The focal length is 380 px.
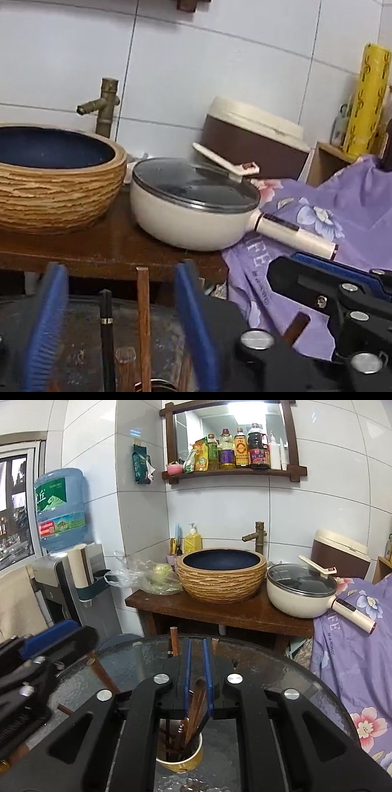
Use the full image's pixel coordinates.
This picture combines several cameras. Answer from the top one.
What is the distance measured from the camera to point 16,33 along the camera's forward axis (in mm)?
862

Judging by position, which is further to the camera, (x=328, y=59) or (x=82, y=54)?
(x=328, y=59)

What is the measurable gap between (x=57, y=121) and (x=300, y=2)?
86.6 centimetres

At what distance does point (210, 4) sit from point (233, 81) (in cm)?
24.5

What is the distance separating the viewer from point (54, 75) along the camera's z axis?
0.941 m

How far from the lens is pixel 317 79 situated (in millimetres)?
1200

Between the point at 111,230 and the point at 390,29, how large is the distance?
119.0 centimetres

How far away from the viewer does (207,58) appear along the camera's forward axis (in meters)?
1.061

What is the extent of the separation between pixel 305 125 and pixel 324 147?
0.101 metres

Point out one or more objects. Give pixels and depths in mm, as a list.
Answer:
- basin (39, 176): 606 mm
- white pot (193, 209): 703 mm

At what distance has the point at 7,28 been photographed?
0.849 meters

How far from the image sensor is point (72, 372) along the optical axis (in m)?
0.411

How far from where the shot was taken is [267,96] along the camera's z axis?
1166 mm

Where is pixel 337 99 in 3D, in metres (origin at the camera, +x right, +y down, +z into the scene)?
(0.522, -0.333, 1.254)

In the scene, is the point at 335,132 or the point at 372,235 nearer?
the point at 372,235

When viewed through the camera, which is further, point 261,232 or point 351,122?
point 351,122

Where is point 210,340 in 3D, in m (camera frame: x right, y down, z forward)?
(0.005, 0.036, 0.089)

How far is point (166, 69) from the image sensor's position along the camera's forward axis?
3.397 ft
